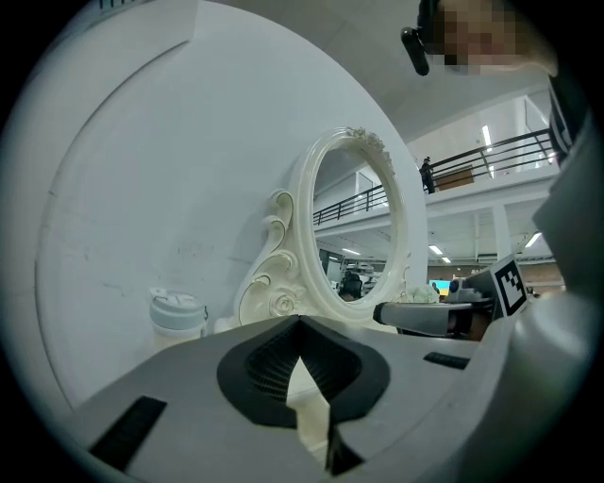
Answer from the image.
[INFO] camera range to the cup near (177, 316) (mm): 143
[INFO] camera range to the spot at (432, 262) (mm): 4741
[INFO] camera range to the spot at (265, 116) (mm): 353
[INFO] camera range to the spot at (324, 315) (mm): 331
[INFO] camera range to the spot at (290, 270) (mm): 293
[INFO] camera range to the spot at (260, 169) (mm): 339
